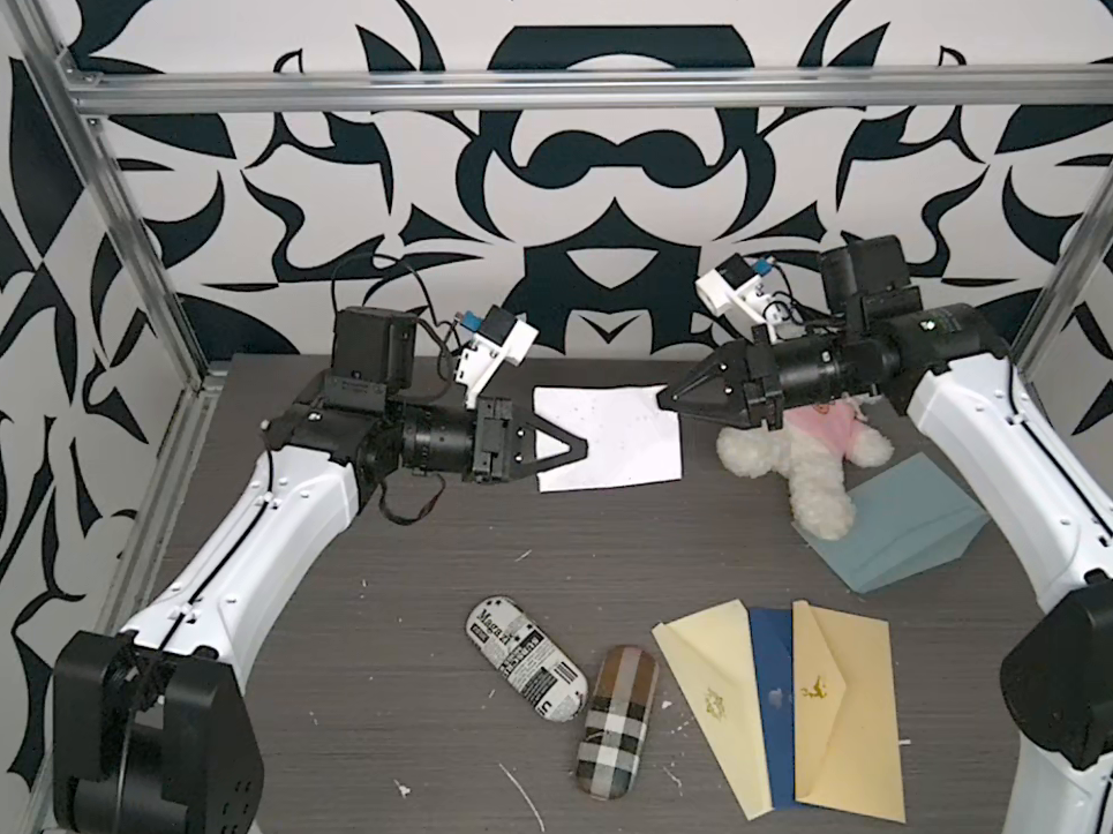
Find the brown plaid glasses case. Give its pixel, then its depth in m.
(613, 735), 0.859 m
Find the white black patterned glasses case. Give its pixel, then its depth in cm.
(512, 643), 92.2 cm
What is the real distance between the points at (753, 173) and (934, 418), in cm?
53.1
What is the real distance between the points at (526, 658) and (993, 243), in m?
0.79
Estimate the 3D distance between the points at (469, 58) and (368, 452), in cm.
52.4
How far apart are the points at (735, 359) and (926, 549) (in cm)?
46.8
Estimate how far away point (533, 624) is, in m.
0.94
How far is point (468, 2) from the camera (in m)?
0.89
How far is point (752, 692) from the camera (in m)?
0.92
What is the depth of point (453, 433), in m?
0.70
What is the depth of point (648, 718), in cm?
88.6
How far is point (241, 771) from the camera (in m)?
0.49
